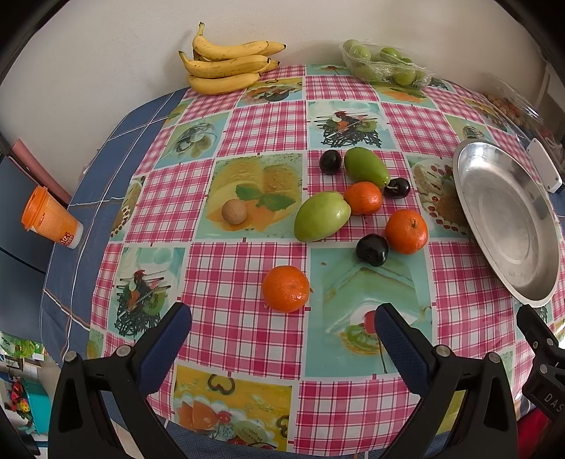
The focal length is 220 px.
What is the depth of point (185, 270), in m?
0.210
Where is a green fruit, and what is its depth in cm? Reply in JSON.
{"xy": [324, 212], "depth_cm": 17.2}
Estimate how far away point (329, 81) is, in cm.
32.6
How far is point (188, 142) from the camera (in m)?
0.303
